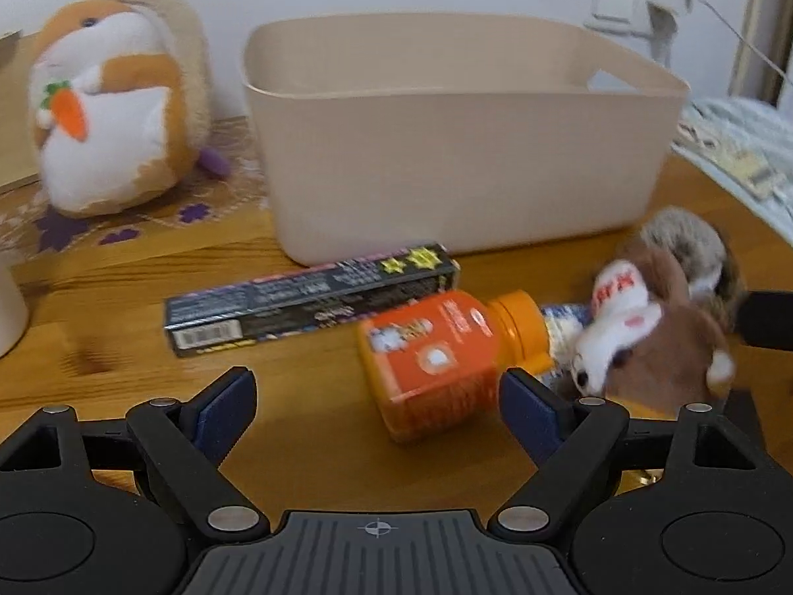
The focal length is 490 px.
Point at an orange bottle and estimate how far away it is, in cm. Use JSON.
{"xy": [437, 354], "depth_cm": 20.1}
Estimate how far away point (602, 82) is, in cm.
38.1
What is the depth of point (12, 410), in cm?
21.0
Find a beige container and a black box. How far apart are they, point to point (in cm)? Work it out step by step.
Beige container: at (462, 131), depth ≈ 24.3 cm
Black box: at (246, 313), depth ≈ 24.7 cm
Gap in the image plane ≈ 14.4 cm
Depth gap = 24.7 − 24.3 = 0.4 cm
Total distance = √(gap in the image plane² + depth gap²) = √(14.4² + 0.4²) = 14.4 cm
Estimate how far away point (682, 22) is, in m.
0.592
